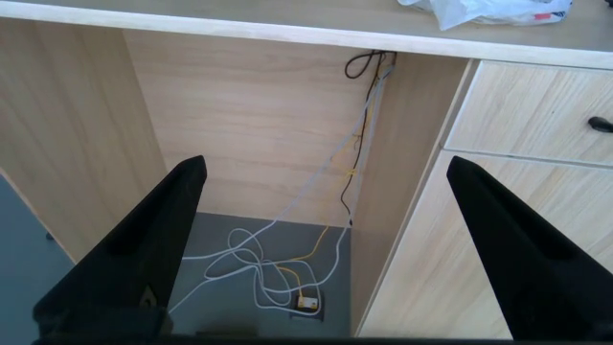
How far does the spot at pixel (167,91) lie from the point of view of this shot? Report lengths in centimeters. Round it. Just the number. 98
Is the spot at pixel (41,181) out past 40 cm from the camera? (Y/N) Y
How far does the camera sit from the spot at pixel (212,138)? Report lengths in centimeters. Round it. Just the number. 108
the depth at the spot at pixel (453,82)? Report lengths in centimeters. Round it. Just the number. 42
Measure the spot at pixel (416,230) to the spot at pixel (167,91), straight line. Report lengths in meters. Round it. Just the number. 0.83
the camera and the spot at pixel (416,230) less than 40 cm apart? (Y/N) N
